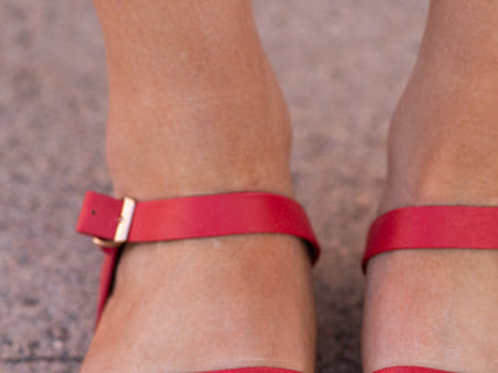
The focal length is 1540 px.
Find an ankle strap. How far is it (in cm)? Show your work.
Position in the image: (193, 219)
Edges: (80, 219), (306, 216)
Apparent size = √((306 - 80)² + (219 - 216)²) = 226 px
Actual size ≈ 8.5 cm
Distance from the camera = focal length · actual size / apparent size = 1540 · 8.5 / 226 = 57.9 cm
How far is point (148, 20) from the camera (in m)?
0.555
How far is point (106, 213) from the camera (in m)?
0.590
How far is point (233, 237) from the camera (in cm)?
57.8
